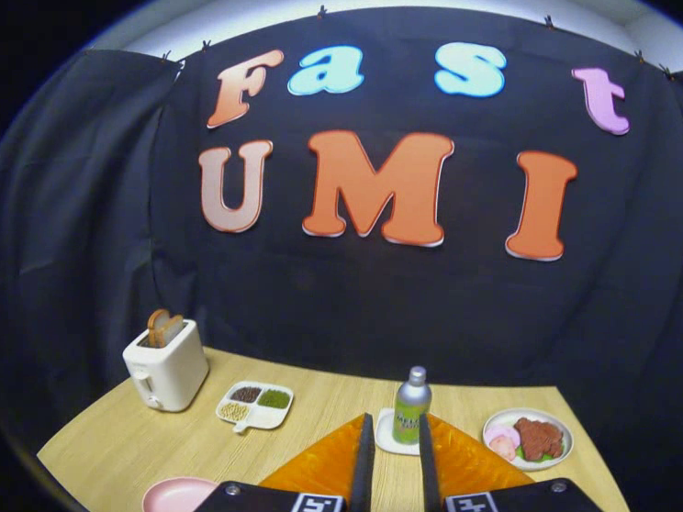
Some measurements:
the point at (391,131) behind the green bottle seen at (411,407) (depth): 227mm
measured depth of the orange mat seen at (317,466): 83mm
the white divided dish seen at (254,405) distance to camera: 571mm
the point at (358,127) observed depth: 668mm
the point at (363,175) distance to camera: 690mm
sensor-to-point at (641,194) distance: 460mm
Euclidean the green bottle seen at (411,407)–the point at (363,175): 572mm
